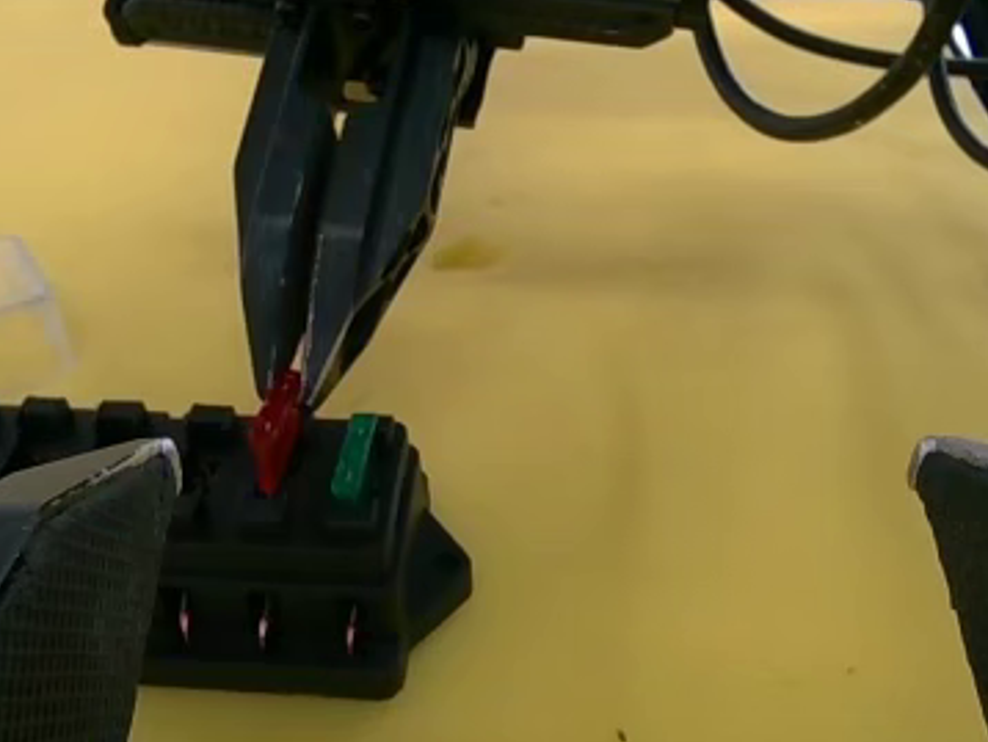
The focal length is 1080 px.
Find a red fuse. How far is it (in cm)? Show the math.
Location: (280, 431)
Edges: (256, 489), (294, 368)
Apparent size = √((294 - 256)² + (489 - 368)²) = 127 px
Physical size ≈ 2.2 cm
Distance from the camera = focal length · physical size / apparent size = 1080 · 2.2 / 127 = 18.7 cm
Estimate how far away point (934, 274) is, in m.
0.29
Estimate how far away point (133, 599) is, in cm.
9.2
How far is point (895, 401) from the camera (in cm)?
24.2
